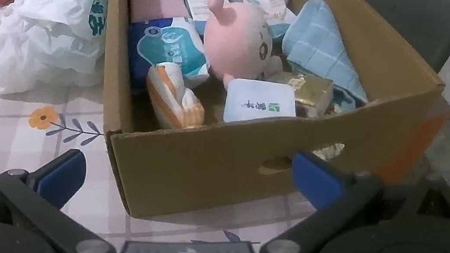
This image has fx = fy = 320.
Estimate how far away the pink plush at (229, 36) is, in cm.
36.4
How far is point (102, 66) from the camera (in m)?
0.354
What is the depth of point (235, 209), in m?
0.275
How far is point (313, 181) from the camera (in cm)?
10.4
